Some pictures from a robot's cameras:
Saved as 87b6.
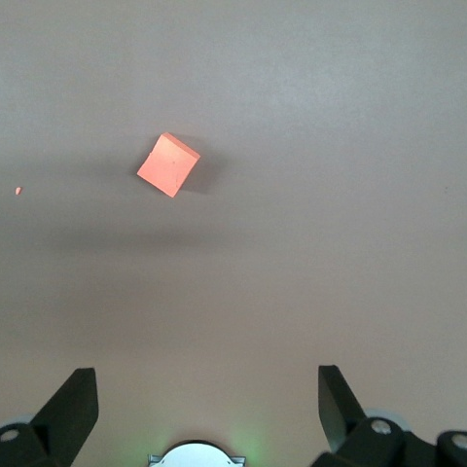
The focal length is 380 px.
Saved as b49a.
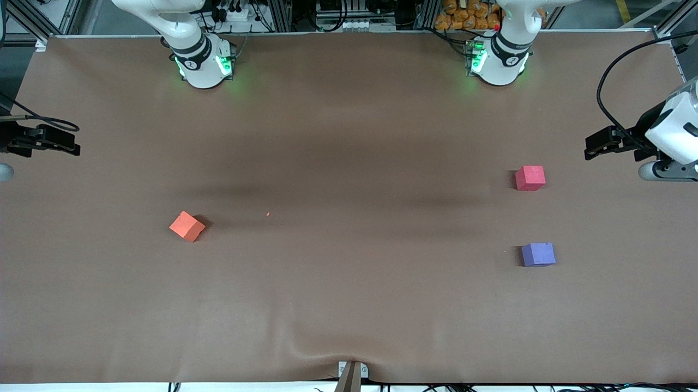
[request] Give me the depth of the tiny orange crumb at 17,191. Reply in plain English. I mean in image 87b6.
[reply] 0.576 meters or so.
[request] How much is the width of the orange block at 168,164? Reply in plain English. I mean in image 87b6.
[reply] It measures about 0.058 meters.
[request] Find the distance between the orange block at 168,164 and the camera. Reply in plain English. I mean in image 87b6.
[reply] The orange block at 168,164 sits about 0.507 meters away.
